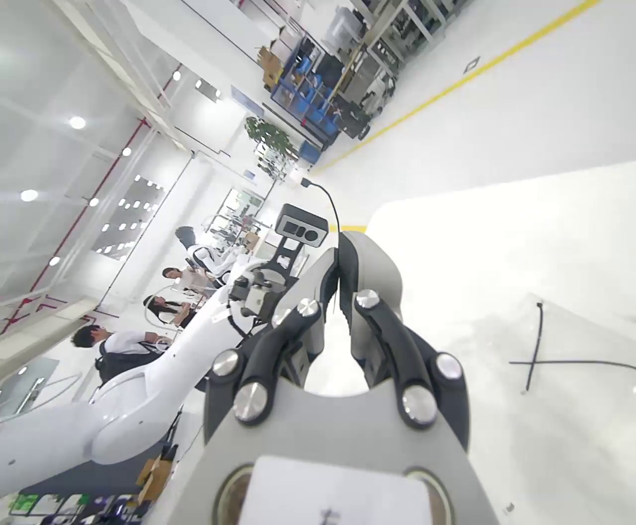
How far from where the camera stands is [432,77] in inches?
96.71

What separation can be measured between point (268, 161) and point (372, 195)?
430.0 centimetres

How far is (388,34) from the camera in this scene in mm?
3164

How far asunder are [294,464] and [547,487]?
288mm

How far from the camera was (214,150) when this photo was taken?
18.920 feet

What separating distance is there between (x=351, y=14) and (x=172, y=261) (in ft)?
19.86

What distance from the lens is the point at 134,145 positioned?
5.33 meters

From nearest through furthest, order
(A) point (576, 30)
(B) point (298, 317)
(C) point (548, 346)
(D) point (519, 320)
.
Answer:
(B) point (298, 317) → (C) point (548, 346) → (D) point (519, 320) → (A) point (576, 30)

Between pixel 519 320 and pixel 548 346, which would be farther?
pixel 519 320

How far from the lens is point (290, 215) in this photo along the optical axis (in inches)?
11.10

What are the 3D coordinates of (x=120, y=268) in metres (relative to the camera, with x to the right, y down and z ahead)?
(-4.962, 0.522, 5.085)

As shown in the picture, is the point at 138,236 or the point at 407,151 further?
the point at 138,236

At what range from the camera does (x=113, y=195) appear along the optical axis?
5102 mm

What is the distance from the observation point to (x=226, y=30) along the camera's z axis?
158.65 inches

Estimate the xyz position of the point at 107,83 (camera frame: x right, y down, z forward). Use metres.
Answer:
(-4.479, -3.163, 4.302)

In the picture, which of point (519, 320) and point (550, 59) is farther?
point (550, 59)

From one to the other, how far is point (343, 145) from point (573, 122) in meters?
3.55

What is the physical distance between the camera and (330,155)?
4.63 m

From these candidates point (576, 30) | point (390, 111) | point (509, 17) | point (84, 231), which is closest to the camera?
point (576, 30)

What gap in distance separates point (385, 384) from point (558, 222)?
0.36 m

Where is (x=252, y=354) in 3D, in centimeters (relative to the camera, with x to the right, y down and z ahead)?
(-2.7, 3.5, 7.1)

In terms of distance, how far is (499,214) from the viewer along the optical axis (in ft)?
1.16

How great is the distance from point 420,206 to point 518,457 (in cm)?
43.5
